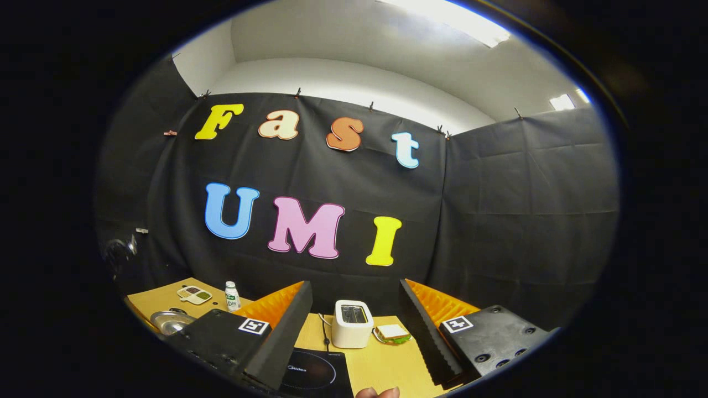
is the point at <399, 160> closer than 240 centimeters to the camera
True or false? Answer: True
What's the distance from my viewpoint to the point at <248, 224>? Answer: 83.0 centimeters
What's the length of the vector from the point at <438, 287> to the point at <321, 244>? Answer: 76.3 centimeters
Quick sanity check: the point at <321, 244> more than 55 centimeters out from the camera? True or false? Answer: True
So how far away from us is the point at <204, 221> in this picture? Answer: 72.8 centimeters
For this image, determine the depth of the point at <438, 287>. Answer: 88.2 centimeters
